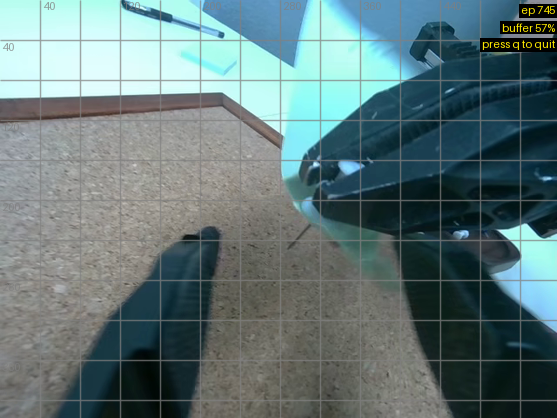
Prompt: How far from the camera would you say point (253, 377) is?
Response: about 11.1cm

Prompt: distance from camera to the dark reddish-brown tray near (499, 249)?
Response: about 29.6cm

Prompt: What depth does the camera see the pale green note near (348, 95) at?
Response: about 8.7cm

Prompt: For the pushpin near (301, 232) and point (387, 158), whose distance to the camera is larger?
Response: the pushpin near (301, 232)

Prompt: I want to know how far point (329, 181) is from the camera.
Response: about 7.2cm

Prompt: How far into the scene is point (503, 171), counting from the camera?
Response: about 6.3cm

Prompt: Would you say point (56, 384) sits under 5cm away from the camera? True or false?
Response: false

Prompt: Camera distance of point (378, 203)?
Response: about 6.7cm

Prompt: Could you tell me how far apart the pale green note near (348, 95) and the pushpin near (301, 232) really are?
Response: about 10.7cm

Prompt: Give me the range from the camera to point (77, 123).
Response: about 17.9cm

